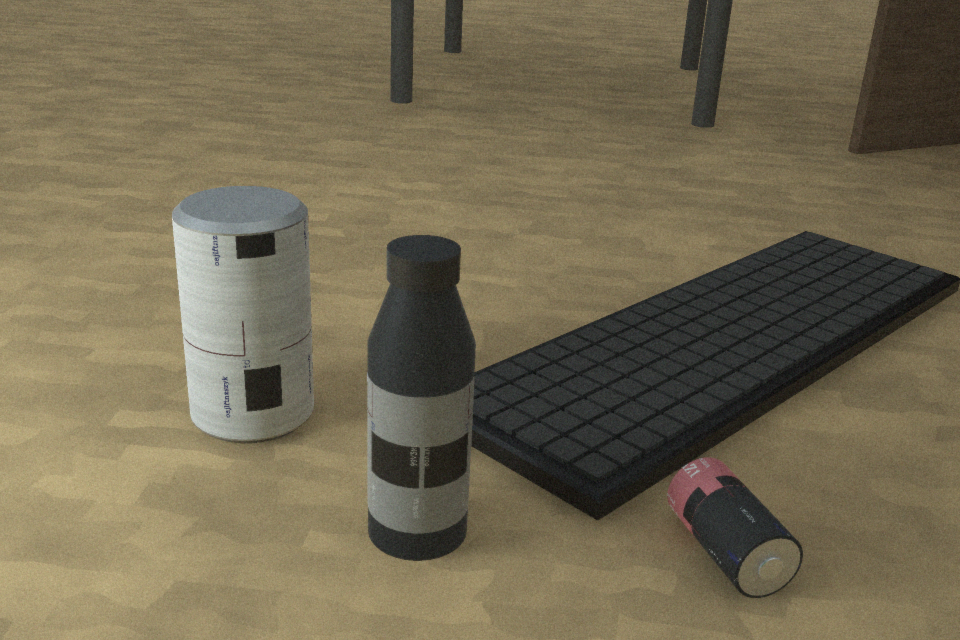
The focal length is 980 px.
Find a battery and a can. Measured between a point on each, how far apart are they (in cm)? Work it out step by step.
Battery: pixel (735, 528), depth ~ 41.7 cm
Can: pixel (245, 311), depth ~ 47.7 cm
Gap across the image ~ 24.2 cm
Depth gap = 47.7 - 41.7 = 6.0 cm
Straight-line distance = sqrt(gap across the image**2 + depth gap**2) = sqrt(24.2**2 + 6.0**2) = 24.9 cm
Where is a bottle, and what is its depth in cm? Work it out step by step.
Position in the image: (420, 403)
Edges: (421, 235), (421, 560)
Apparent size = 560 - 235 = 325 px
True size ~ 14.4 cm
Depth = focal length * true size / apparent size = 980 * 14.4 / 325 = 43.4 cm
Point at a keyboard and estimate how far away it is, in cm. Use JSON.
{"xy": [690, 366], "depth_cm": 57.9}
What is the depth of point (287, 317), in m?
0.49
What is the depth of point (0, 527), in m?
0.44
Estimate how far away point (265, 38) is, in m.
1.62
